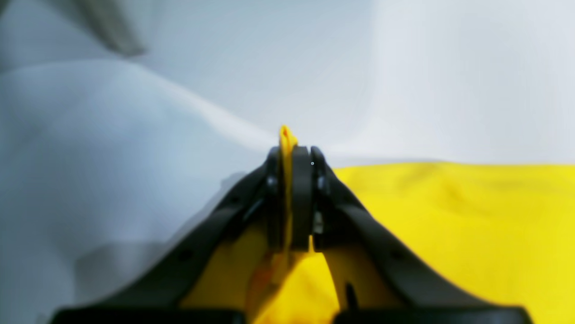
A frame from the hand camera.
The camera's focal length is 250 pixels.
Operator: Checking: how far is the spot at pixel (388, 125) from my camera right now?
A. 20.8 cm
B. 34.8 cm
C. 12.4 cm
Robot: A
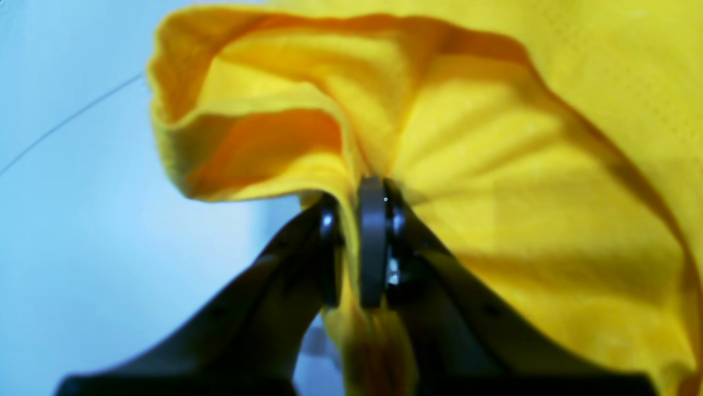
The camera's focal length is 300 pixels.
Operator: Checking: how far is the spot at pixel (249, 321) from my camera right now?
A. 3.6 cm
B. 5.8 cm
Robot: B
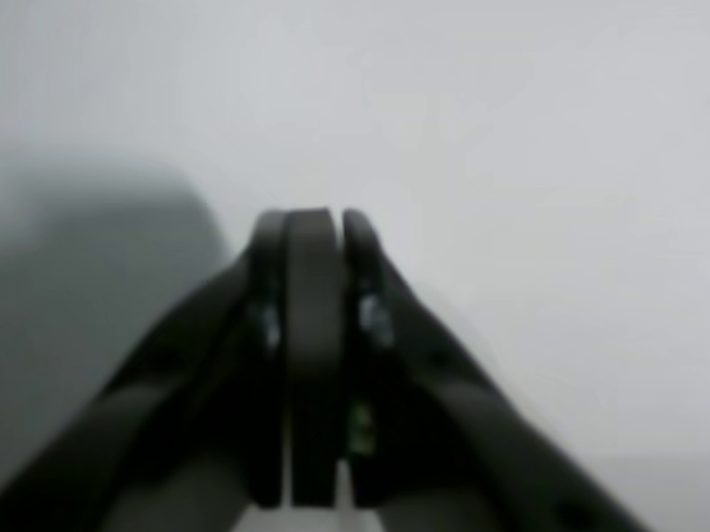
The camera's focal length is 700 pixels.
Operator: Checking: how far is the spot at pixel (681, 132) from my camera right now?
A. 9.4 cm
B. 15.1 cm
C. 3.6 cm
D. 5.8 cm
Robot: B
